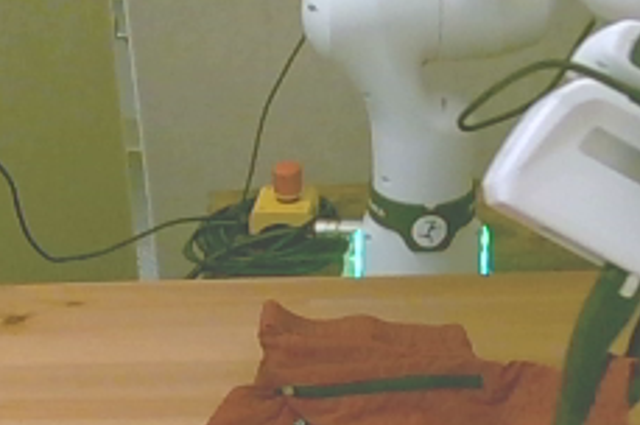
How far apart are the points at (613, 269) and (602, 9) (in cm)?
15.4
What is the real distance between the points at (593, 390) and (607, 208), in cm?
9.0
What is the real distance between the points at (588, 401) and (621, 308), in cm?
4.9
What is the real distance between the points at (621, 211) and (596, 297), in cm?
4.5
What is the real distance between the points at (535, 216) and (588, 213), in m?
0.025
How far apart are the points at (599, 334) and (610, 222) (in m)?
0.055
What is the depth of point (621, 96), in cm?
51.6
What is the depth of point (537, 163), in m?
0.526
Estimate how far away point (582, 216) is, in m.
0.529
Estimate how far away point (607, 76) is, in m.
0.516
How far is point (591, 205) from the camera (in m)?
0.529
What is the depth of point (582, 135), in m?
0.529
